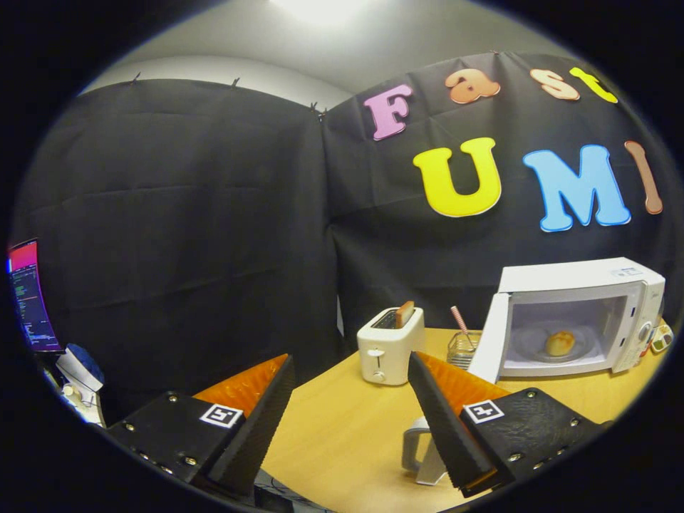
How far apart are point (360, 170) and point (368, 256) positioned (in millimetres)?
429

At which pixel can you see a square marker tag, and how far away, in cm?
(221,415), 6.2 cm

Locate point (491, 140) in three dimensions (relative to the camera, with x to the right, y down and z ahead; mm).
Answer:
(508, -471, 581)

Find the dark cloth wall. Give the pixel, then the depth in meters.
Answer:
[188, 214], 0.630 meters

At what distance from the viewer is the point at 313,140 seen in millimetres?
1003

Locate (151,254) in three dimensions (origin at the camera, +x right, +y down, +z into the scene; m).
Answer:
(-0.587, -0.015, 0.539)

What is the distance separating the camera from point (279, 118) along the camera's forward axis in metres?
0.877

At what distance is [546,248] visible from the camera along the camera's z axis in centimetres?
51.4

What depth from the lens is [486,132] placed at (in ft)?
1.933

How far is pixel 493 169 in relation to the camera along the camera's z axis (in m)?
0.603

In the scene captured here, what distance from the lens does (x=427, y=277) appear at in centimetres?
80.1

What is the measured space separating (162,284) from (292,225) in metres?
0.544

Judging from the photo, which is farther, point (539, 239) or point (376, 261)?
point (376, 261)

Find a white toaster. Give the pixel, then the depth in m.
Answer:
(390, 345), 0.427 m

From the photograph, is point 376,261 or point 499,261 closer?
point 499,261

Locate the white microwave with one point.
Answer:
(576, 317)

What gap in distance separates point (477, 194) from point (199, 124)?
106.9cm

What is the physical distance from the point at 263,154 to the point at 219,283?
0.596 metres

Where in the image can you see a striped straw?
[459, 319]

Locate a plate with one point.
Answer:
[583, 349]

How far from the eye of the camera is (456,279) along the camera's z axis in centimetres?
73.2

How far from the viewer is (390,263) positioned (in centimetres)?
89.3

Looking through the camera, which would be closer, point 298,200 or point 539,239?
point 539,239
